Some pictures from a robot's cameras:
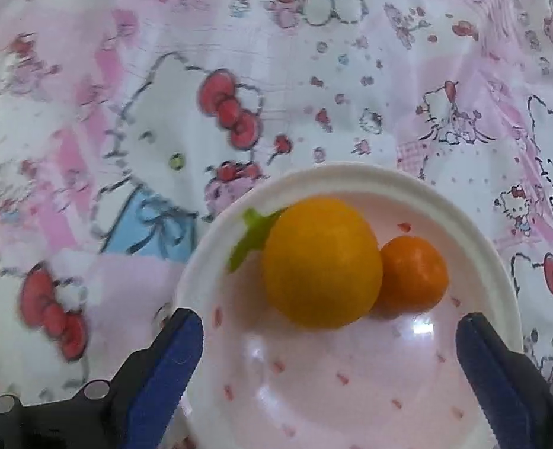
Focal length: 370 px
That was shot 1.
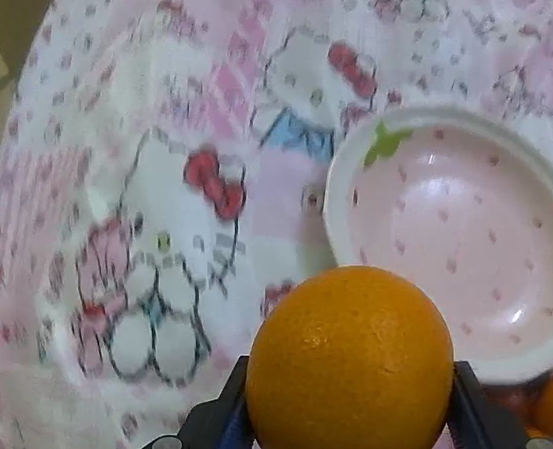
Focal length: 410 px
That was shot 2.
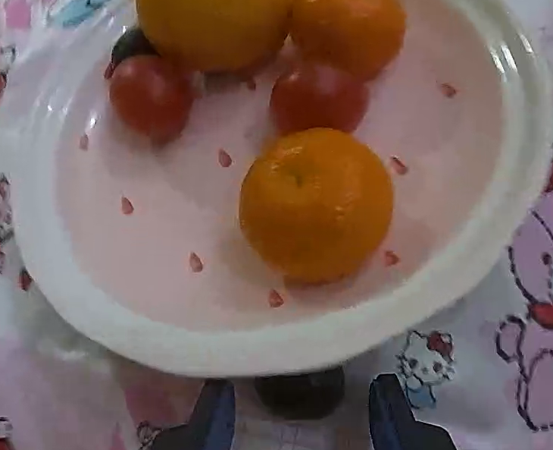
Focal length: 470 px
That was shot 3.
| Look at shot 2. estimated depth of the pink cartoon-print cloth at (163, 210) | 21.8 cm |
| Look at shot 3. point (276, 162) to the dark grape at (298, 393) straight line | 6.7 cm |
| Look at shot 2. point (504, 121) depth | 30.5 cm |
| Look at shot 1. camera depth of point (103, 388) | 7.4 cm |
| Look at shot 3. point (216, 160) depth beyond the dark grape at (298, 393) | 4.7 cm |
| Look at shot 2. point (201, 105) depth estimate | 25.7 cm |
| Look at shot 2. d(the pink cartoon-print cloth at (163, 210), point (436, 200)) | 17.9 cm |
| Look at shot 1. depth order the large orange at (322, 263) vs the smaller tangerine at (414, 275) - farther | The smaller tangerine |
